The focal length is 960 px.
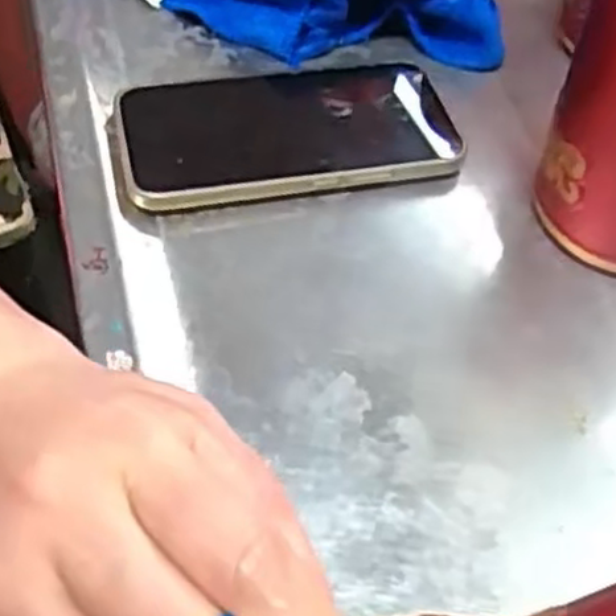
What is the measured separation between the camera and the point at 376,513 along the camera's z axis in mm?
349

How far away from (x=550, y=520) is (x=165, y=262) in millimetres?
179

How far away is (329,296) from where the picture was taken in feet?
1.323

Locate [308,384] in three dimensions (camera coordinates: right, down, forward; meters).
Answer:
(0.000, 0.028, 0.378)

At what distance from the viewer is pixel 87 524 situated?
0.209 metres

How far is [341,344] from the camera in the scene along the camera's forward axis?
0.388 m

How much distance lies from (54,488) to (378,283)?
0.725ft

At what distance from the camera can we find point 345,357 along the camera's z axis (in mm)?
384

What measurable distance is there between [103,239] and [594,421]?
206mm

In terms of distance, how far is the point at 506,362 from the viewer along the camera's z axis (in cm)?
38.9

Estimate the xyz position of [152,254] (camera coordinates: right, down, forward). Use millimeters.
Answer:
(-66, -23, 409)

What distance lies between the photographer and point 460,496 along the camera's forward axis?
35.3 cm

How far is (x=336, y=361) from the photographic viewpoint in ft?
1.257

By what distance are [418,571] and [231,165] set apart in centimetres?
18.3

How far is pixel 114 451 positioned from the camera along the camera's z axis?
22.0 centimetres

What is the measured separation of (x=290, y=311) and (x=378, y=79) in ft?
0.457

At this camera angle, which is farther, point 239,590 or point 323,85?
point 323,85

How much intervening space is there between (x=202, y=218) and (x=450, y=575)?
0.177m

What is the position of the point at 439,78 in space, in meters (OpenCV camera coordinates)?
(0.068, -0.119, 0.488)
